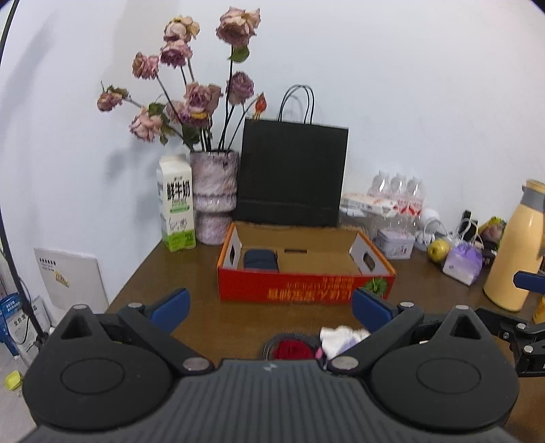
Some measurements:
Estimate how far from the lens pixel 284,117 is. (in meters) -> About 0.653 m
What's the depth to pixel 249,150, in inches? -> About 23.0 in
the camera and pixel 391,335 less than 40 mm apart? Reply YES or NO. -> NO
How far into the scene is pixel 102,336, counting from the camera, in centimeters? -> About 6.4 cm
